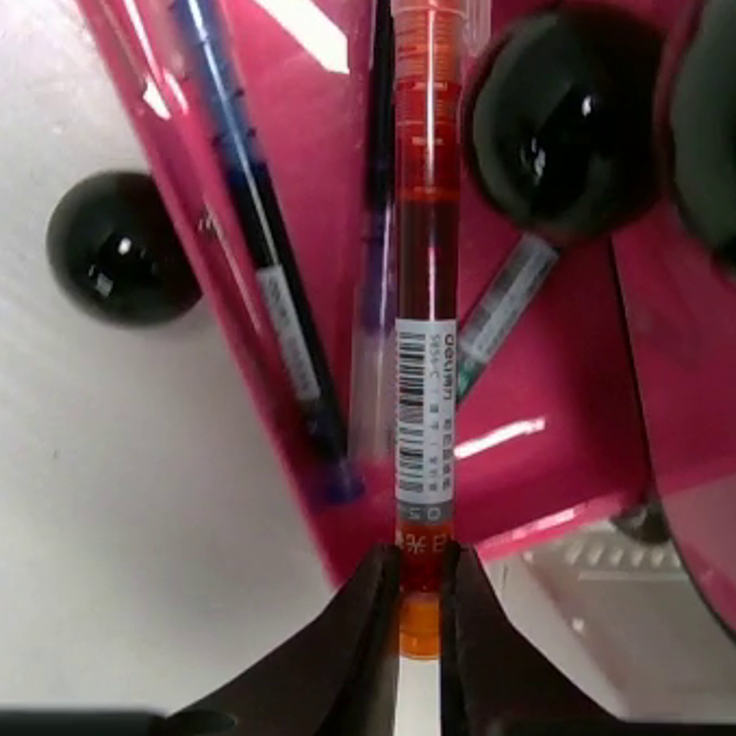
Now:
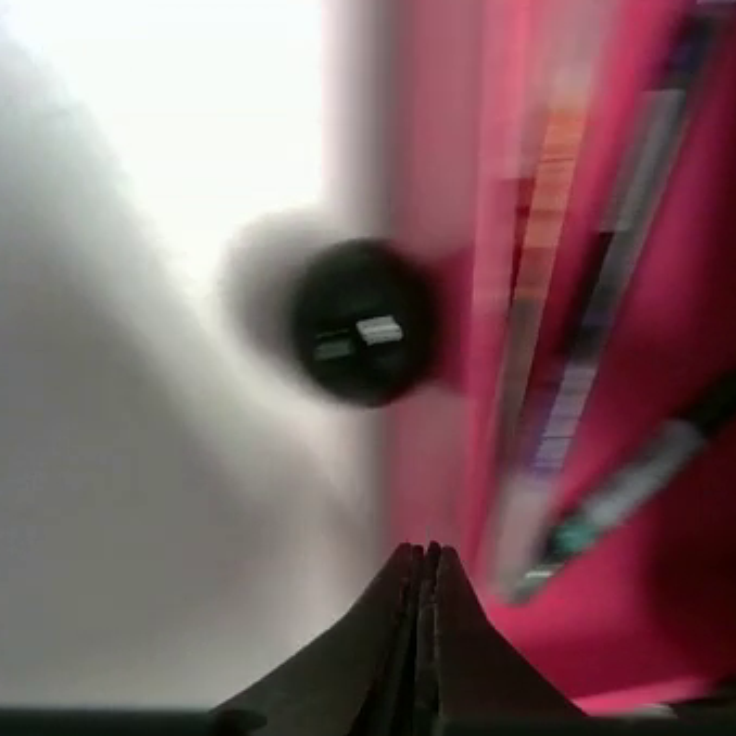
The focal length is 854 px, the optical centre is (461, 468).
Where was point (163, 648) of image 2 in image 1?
[149, 569]
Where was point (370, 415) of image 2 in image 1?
hidden
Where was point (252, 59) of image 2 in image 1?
[2, 32]
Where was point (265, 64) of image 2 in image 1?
[15, 31]
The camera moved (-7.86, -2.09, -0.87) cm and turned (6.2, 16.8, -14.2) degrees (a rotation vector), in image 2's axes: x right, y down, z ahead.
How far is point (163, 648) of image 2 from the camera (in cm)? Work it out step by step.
Match in image 1: (149, 569)
Lens distortion: small
Without the rotation = (149, 569) rotated by (-6.2, -16.8, 14.2) degrees = (-218, 560)
Parallax in x = -218 - 163 = -381 px
Pixels from centre = -218 - 461 = -679 px
Depth = (focal length * move right - pixels from centre * move ahead) / parallax = (854 * (-7.86) - (-679) * (-0.87)) / (-381) = (-6712.44 - 590.73) / (-381) = -7303.17 / (-381) = 19.2 cm
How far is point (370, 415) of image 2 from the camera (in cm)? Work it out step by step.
Match in image 1: hidden, so can't triangulate
Estimated depth: about 19.4 cm
